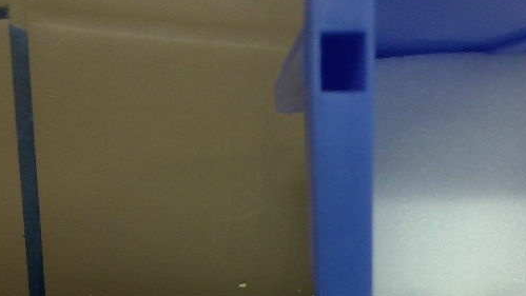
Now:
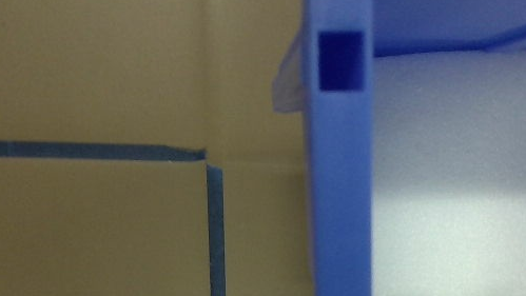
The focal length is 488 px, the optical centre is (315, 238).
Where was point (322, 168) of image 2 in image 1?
moved
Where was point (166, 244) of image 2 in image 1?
out of view
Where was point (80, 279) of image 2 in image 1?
out of view
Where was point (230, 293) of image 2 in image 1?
[44, 172]
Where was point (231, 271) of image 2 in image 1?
[44, 147]
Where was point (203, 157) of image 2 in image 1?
[9, 17]
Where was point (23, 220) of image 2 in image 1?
out of view
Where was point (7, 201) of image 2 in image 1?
out of view
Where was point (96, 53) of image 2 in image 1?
out of view
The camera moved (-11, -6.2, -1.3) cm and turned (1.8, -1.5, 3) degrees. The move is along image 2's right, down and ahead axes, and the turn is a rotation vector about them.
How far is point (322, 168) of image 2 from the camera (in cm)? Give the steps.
In image 1: it moved, so can't triangulate
Depth by eye ~ 9.4 cm
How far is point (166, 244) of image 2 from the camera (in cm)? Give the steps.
In image 1: out of view, so can't triangulate
Depth by eye ~ 32.0 cm
